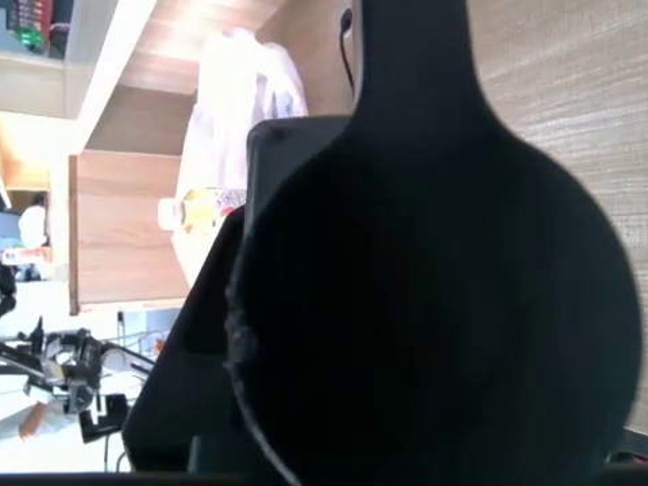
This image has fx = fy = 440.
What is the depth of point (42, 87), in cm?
89.1
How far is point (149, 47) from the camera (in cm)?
77.2
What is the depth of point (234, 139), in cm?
67.2
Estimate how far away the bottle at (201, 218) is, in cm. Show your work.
True span: about 6.2 cm
Edge pixels: (201, 189), (201, 235)
Span in pixels = 235 - 189 = 46 px
Depth = focal length * true span / span in pixels = 440 * 6.2 / 46 = 59.3 cm
